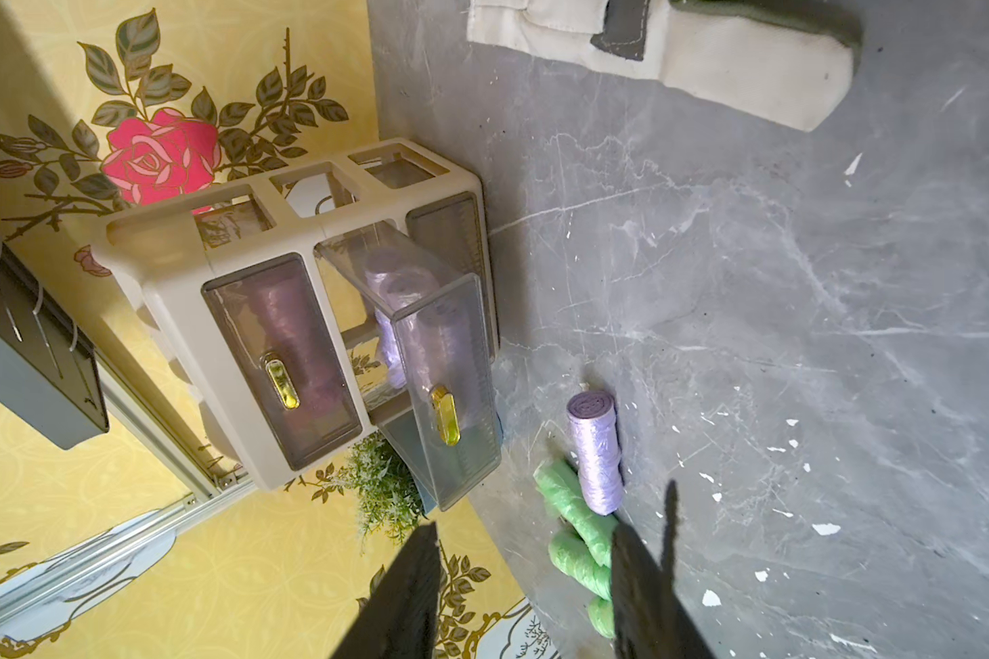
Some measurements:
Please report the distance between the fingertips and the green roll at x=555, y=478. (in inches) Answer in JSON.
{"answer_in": 15.3}
